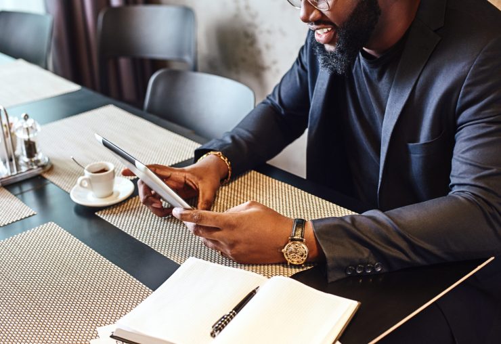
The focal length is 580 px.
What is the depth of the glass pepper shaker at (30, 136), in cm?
139.6
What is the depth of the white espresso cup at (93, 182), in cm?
124.3
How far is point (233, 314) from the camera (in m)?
0.854
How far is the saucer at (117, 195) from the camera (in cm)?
125.8
